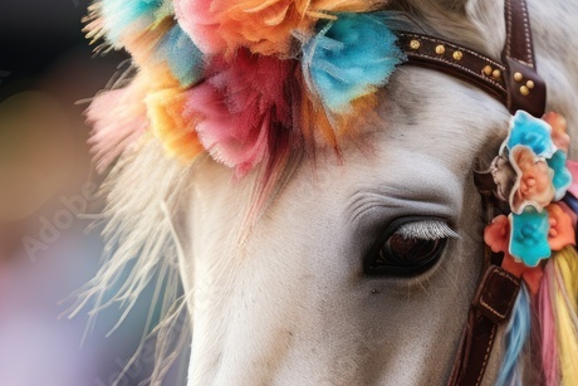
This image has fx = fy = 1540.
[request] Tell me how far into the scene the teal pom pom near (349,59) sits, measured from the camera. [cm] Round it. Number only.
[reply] 82
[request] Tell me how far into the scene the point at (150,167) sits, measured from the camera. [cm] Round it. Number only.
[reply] 89
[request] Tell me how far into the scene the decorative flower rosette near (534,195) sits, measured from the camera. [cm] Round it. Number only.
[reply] 86
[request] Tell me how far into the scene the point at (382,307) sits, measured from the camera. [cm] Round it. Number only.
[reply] 83
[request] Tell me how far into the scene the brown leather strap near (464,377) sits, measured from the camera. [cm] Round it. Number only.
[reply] 86
